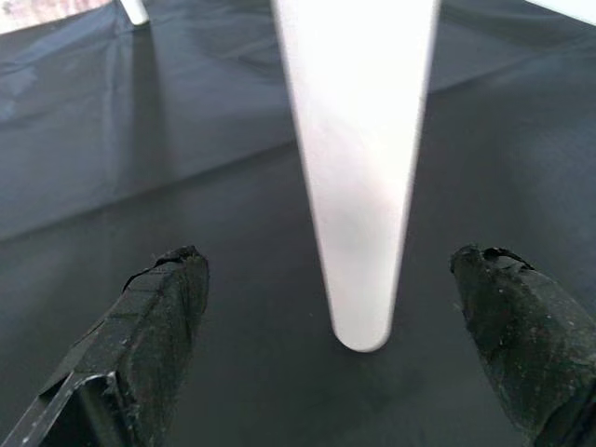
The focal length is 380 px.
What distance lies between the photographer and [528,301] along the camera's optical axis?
2.91 inches

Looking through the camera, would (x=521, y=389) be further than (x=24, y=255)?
No

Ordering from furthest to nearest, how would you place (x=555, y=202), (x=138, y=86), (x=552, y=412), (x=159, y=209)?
1. (x=138, y=86)
2. (x=159, y=209)
3. (x=555, y=202)
4. (x=552, y=412)

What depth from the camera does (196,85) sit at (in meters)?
0.346

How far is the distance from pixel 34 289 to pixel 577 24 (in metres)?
0.422

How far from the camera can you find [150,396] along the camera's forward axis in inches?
2.64

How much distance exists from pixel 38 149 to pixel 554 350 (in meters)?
0.377

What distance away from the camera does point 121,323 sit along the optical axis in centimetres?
6.7

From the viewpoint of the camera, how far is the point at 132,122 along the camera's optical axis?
0.323m

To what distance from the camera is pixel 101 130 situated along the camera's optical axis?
32.4cm

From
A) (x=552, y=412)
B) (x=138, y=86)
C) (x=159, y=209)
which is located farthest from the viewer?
(x=138, y=86)

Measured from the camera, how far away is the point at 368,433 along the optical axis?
13.7 centimetres

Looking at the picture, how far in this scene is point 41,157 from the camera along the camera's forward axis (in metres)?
0.312

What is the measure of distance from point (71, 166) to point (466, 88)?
0.301 m

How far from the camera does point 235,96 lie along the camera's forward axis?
320 mm

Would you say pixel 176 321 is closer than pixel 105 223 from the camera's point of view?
Yes

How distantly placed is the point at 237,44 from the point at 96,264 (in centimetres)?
27.2

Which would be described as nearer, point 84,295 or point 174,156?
point 84,295

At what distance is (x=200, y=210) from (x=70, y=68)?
1.063 feet

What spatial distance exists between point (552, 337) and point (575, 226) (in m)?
0.144

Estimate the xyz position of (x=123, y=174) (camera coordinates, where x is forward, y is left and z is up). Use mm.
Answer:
(275, 126, 33)

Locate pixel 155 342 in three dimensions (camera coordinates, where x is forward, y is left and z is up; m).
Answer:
(0.070, 0.026, -0.023)

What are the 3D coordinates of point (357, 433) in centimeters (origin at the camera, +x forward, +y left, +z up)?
(13.8, -2.2, -7.8)
